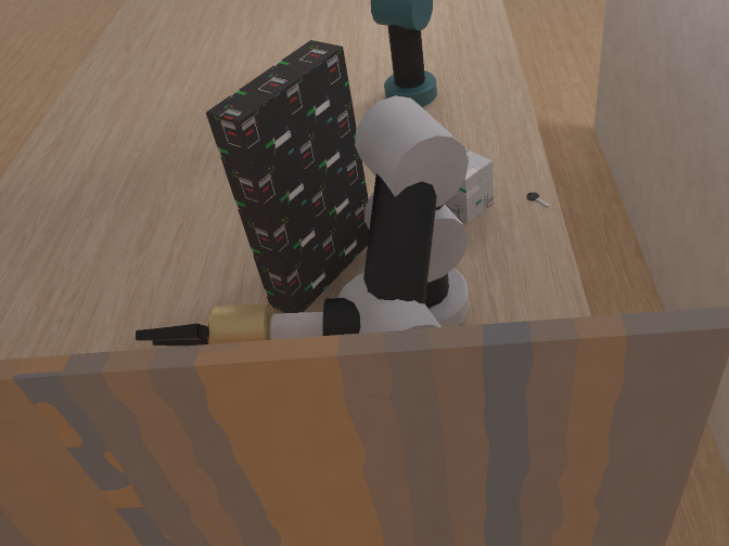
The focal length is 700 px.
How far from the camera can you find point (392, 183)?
0.747 metres

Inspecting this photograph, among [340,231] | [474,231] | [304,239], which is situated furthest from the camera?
[474,231]

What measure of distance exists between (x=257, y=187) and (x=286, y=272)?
141 mm

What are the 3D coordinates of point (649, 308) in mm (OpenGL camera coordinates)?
(714, -88, -1726)

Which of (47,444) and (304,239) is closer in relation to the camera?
(47,444)

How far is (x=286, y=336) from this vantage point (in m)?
0.769

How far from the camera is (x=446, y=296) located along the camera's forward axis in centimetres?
92.6

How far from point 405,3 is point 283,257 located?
57.2 cm

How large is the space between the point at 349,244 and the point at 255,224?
186mm

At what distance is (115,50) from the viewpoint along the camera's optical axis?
174.1 cm

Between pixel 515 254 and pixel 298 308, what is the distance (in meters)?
0.324

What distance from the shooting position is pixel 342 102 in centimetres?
91.1

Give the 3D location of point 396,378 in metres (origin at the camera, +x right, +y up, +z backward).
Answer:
(0.024, -0.078, -0.514)

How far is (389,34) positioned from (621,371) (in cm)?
95.3

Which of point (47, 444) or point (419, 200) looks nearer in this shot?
point (47, 444)

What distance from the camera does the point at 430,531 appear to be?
674 mm

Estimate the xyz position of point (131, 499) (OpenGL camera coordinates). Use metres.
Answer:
(-0.210, -0.205, -0.644)

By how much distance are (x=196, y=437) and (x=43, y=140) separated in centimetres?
109.7

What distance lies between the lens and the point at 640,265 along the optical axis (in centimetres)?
183.6

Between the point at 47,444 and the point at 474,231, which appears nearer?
the point at 47,444

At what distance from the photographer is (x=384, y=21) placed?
1.267 m

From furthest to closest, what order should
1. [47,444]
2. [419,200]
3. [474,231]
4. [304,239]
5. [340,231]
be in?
[474,231], [340,231], [304,239], [419,200], [47,444]

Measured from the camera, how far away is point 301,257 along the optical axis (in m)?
0.944
